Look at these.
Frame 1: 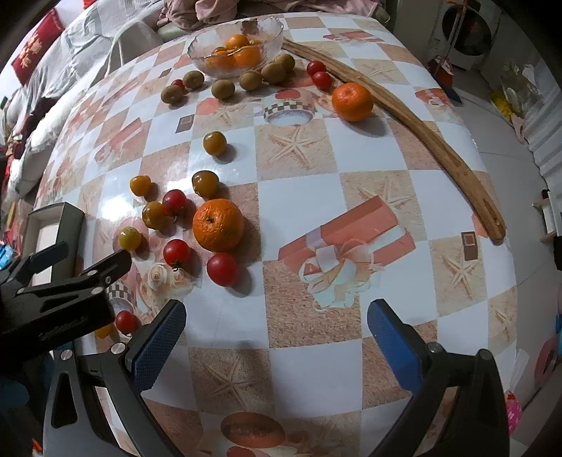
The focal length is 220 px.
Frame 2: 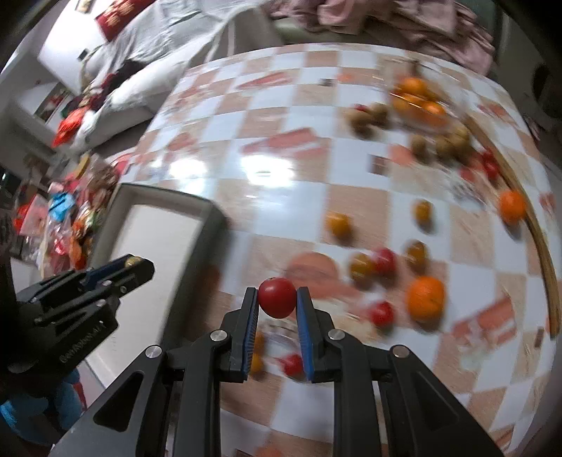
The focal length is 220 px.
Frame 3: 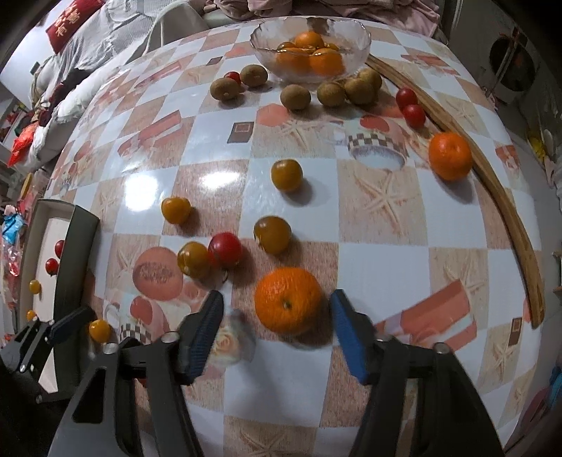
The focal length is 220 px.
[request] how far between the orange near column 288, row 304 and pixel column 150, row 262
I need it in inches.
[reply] 4.6 in.
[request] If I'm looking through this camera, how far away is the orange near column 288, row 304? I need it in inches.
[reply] 3.9 in.
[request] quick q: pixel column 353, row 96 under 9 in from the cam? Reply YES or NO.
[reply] YES.
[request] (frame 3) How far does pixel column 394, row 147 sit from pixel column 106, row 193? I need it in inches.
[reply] 11.3 in.
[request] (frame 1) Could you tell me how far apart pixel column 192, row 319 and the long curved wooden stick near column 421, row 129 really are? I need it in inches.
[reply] 10.3 in.
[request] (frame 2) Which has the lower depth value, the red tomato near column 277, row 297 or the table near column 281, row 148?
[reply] The red tomato.
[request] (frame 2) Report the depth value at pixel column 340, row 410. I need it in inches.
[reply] 1.7 in.
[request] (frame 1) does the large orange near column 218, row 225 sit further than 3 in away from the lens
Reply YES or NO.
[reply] YES.
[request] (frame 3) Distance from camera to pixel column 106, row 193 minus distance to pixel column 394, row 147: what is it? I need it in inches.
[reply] 1.5 in.
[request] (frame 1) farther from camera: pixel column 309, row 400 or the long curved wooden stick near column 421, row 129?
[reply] The long curved wooden stick near column 421, row 129.
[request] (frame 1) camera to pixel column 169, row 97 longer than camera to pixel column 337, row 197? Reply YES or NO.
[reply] YES.
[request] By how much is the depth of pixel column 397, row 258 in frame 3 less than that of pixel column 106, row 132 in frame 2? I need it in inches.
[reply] 48.0 in.
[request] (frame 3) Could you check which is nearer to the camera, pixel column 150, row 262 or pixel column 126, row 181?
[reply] Pixel column 150, row 262.
